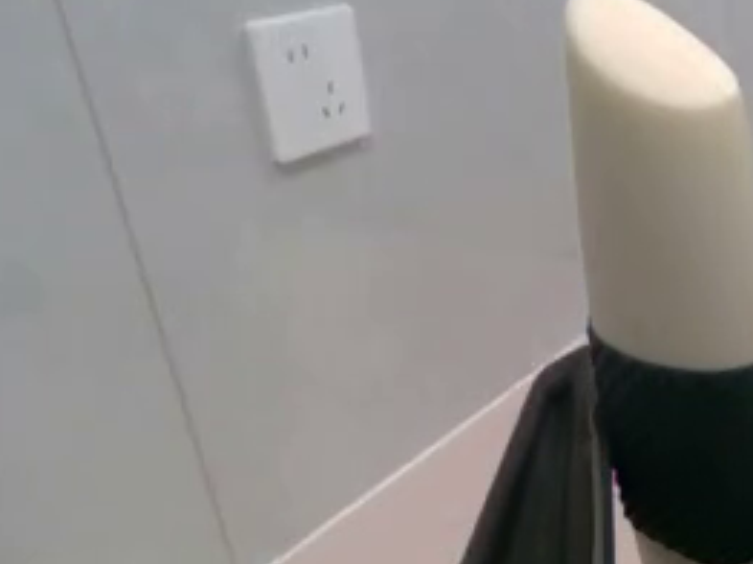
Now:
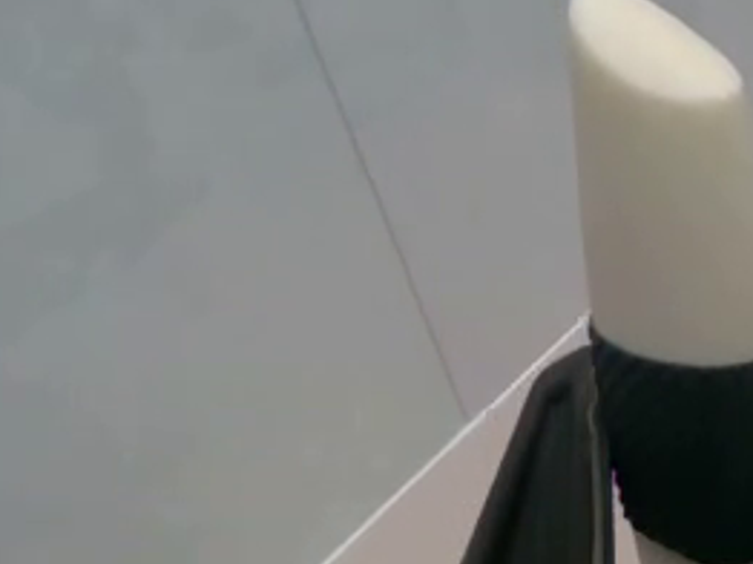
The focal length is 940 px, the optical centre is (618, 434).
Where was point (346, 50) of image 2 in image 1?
[161, 228]
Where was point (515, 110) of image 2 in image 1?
[327, 293]
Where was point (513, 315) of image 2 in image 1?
[300, 478]
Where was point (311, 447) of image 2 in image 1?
out of view
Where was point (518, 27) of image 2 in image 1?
[340, 220]
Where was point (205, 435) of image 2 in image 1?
out of view
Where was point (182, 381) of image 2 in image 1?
out of view
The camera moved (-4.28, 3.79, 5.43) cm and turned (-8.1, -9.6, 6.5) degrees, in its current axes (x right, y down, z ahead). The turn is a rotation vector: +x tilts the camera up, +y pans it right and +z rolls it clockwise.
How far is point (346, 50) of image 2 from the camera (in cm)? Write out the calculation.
Match in image 1: (161, 228)
Lens distortion: small
Without the rotation = (161, 228) rotated by (8.1, 9.6, -6.5) degrees = (303, 146)
Parallax in y = 146 − 50 = 96 px
Pixels from centre = 146 − 434 = -288 px
Depth = (focal length × move down − pixels from centre × move ahead) / parallax = (940 × 3.79 − (-288) × 5.43) / 96 = (3562.6 − (-1563.84)) / 96 = 5126.44 / 96 = 53.4 cm
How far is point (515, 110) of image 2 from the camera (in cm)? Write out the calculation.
Match in image 1: (327, 293)
Lens distortion: small
Without the rotation = (327, 293) rotated by (8.1, 9.6, -6.5) degrees = (465, 187)
Parallax in y = 187 − 110 = 77 px
Pixels from centre = 187 − 434 = -247 px
Depth = (focal length × move down − pixels from centre × move ahead) / parallax = (940 × 3.79 − (-247) × 5.43) / 77 = (3562.6 − (-1341.21)) / 77 = 4903.81 / 77 = 63.7 cm
